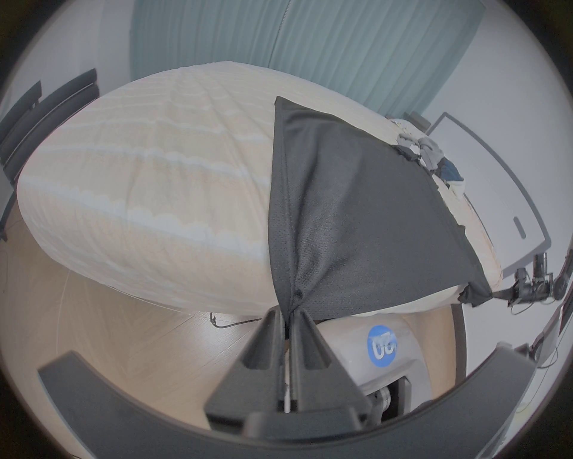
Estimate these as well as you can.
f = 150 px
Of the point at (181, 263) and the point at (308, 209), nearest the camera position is the point at (181, 263).
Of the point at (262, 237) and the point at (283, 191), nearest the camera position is the point at (262, 237).
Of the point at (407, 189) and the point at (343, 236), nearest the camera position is the point at (343, 236).
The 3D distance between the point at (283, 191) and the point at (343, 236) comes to 0.08 m.
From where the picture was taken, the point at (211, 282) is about 0.12 m away.
